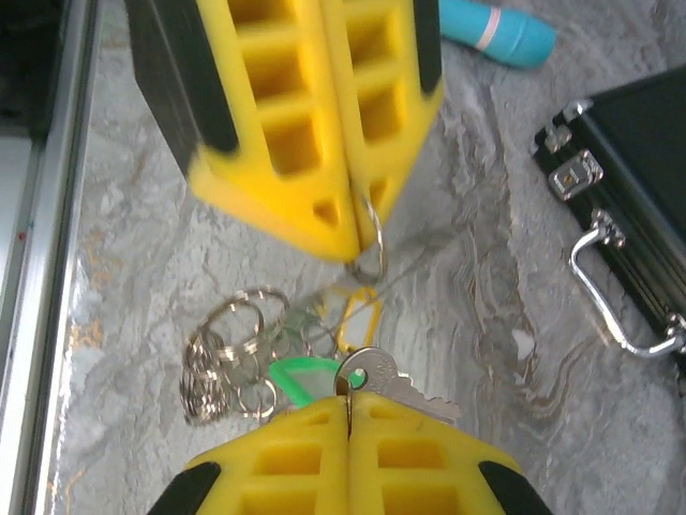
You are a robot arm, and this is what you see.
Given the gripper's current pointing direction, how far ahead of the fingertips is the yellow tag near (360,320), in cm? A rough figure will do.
16 cm in the pointing direction.
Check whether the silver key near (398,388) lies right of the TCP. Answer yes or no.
yes
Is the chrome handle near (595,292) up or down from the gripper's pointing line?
The gripper should go down.
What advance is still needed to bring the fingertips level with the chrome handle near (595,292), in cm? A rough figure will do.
22 cm along the approach axis.
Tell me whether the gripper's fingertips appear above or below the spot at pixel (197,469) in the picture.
The gripper's fingertips appear above the spot at pixel (197,469) in the picture.
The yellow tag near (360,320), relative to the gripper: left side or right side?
Right.
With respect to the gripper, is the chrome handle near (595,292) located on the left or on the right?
Right, I think.
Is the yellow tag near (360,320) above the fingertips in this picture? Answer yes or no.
Yes.
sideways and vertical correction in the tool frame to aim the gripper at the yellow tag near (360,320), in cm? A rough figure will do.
Move the gripper 1 cm to the right and 8 cm down.
